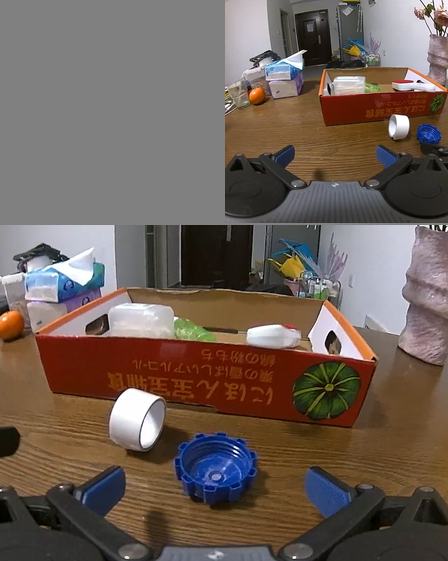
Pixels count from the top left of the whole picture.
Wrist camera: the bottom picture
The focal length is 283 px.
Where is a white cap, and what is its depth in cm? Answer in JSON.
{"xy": [137, 419], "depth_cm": 18.7}
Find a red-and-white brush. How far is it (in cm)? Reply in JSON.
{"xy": [275, 335], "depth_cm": 18.3}
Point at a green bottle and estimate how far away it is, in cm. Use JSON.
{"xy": [192, 330], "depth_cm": 36.0}
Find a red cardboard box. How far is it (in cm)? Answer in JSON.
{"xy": [208, 377], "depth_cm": 23.7}
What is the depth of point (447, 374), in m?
0.372
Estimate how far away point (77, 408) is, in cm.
25.9
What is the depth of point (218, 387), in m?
0.242
